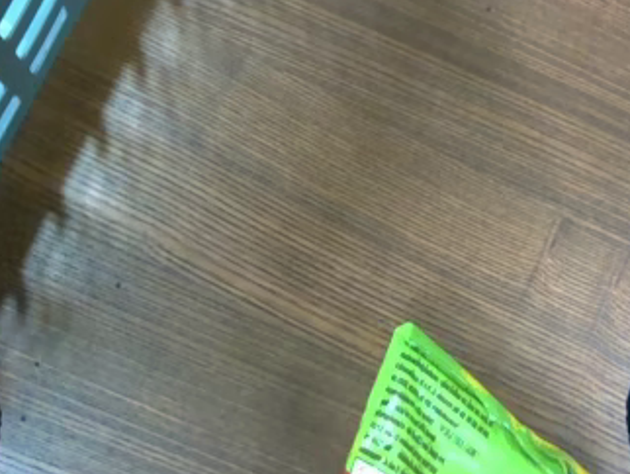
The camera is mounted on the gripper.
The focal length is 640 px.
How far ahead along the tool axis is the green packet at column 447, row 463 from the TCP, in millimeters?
104 millimetres from the fingertips.
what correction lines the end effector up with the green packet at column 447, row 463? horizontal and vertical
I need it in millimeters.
It needs 52 millimetres right and 141 millimetres down.
